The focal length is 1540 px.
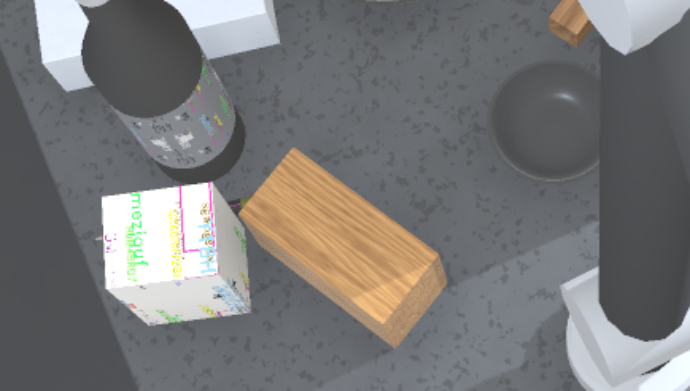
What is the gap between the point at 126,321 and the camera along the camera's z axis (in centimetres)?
117.8

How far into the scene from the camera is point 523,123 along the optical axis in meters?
1.178

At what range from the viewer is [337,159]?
1195 mm

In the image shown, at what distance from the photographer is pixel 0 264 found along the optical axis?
211.9 centimetres
